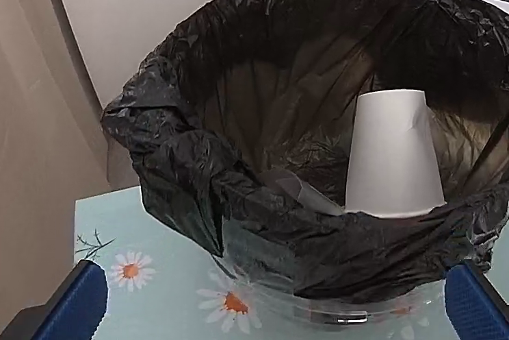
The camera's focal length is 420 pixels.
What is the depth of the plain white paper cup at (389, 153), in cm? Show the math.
True size ≈ 6.4 cm
Edge pixels: (349, 153), (435, 153)
Apparent size = 435 − 349 = 86 px
Distance from the camera = focal length × true size / apparent size = 420 × 6.4 / 86 = 31.3 cm
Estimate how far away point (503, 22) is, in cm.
25.2
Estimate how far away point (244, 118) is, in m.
0.363
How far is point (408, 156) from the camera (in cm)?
28.8
